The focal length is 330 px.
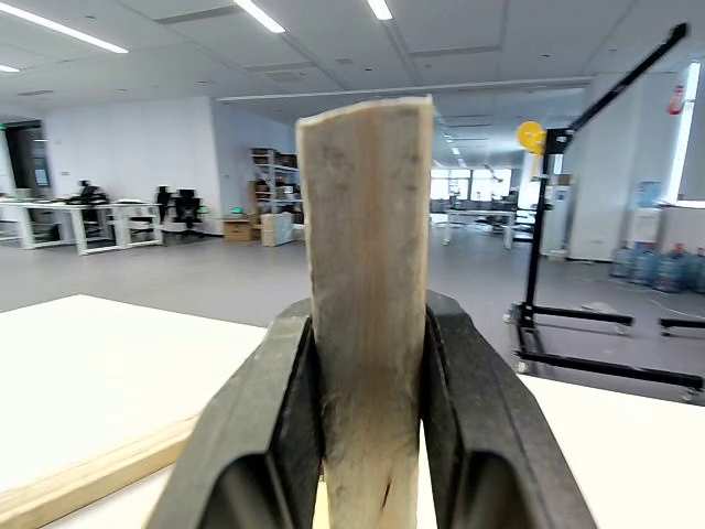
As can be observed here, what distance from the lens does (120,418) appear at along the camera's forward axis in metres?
0.356

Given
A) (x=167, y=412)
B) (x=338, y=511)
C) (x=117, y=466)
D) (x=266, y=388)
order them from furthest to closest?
(x=167, y=412) → (x=117, y=466) → (x=338, y=511) → (x=266, y=388)

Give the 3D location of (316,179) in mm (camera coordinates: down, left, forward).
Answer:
(-19, 9, 63)

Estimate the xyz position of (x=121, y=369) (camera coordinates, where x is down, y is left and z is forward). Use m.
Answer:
(0.120, 0.332, 0.454)

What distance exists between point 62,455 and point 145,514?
0.125 metres

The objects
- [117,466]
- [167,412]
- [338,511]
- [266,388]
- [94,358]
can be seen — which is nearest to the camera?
[266,388]

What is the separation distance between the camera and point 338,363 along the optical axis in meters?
0.071

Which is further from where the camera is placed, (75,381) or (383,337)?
(75,381)

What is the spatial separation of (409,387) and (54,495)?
32.9 centimetres

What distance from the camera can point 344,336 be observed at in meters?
0.069

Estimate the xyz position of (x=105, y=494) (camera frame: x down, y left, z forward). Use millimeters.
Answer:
(169, 207, 264)

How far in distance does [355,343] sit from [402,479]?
0.037 m

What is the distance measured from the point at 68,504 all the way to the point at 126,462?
42 mm

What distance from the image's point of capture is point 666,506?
25.8 centimetres

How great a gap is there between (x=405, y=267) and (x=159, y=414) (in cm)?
40.4

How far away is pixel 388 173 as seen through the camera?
0.202 feet

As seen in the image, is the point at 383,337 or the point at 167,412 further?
the point at 167,412

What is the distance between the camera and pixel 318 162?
6.2 centimetres

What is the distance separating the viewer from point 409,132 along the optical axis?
2.37 inches

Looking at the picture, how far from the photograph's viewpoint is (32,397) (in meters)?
0.390

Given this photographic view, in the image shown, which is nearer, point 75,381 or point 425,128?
point 425,128

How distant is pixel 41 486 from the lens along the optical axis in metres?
0.254
